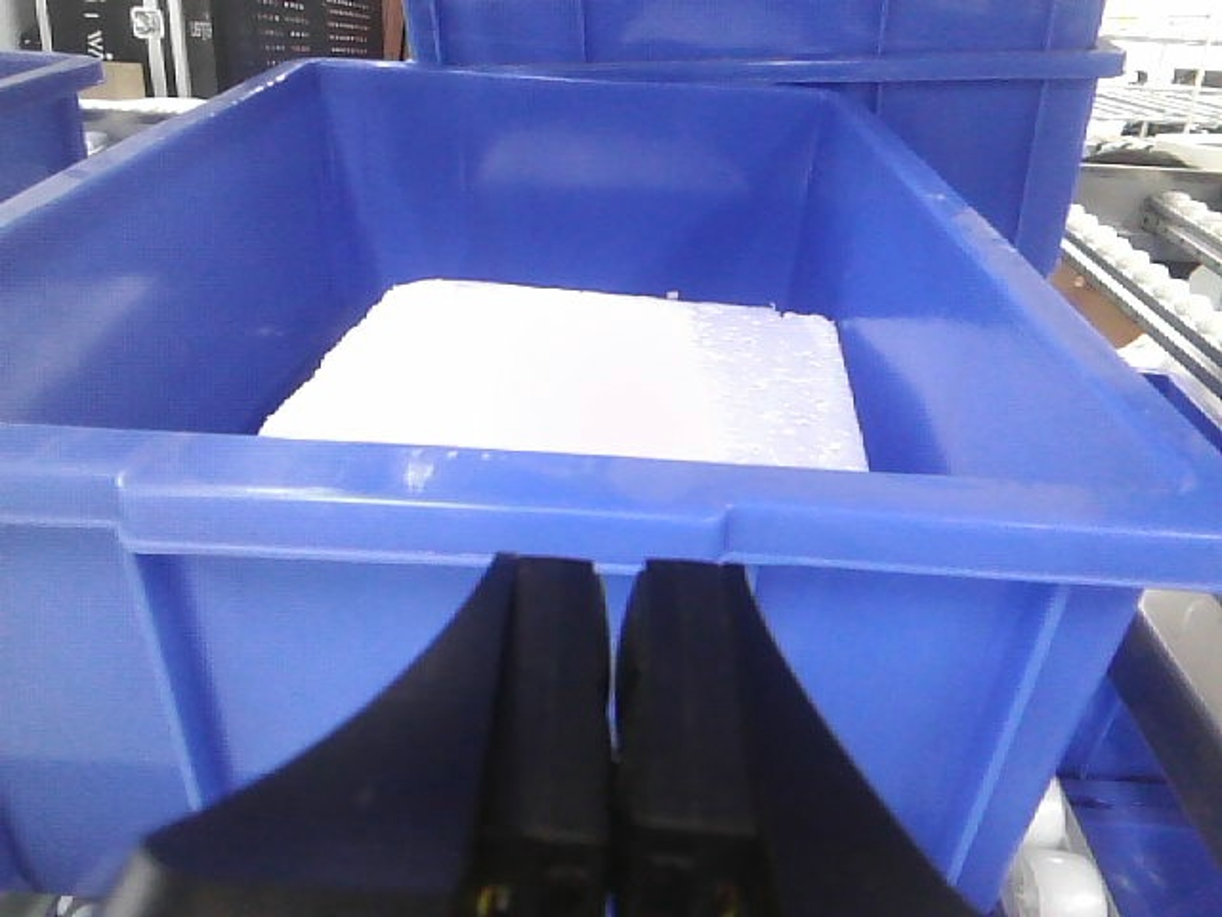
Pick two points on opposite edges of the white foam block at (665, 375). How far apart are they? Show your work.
True span: about 24.5 cm
Opposite edges: (327, 357), (848, 386)
Span in the image = sqrt((848 - 327)^2 + (386 - 357)^2) = 522 px
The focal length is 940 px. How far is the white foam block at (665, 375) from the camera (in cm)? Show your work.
Distance from the camera = focal length * true span / span in the image = 940 * 24.5 / 522 = 44.1 cm
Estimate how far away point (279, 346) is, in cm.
52.2
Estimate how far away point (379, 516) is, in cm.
18.3
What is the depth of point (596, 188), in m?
0.621
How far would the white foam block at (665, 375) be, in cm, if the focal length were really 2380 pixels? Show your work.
Distance from the camera = focal length * true span / span in the image = 2380 * 24.5 / 522 = 111.7 cm
